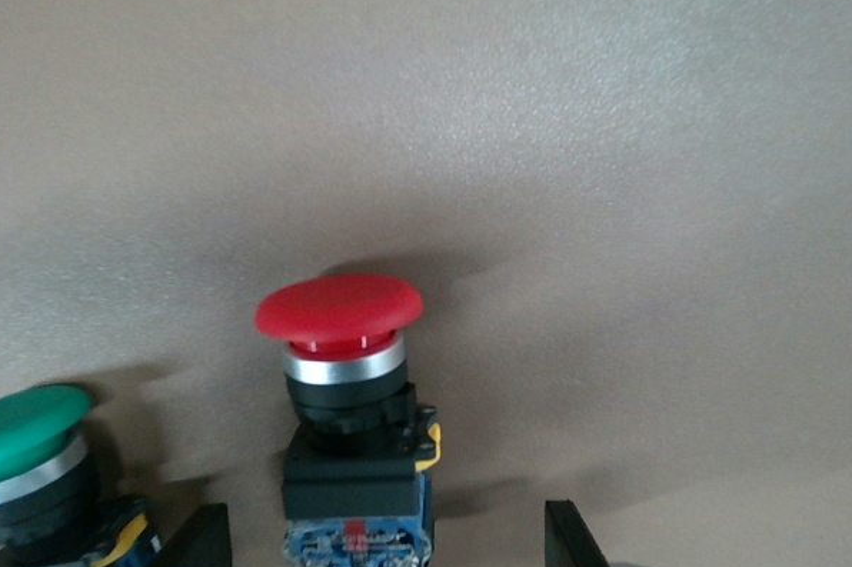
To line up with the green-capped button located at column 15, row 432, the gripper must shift left.
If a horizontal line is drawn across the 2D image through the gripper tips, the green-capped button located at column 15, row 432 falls above it.
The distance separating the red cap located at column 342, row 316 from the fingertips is 3 inches.
